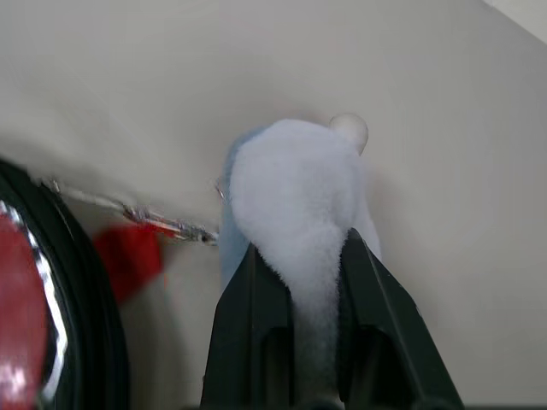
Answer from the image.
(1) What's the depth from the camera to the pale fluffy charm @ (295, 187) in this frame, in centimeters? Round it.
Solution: 8 centimeters
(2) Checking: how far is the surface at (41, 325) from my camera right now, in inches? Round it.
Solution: 4 inches
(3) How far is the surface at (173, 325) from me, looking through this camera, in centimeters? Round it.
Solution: 13 centimeters
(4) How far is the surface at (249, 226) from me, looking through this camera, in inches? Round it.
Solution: 3 inches
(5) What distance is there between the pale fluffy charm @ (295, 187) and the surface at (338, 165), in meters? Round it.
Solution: 0.02 meters
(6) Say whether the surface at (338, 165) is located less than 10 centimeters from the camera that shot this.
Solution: yes
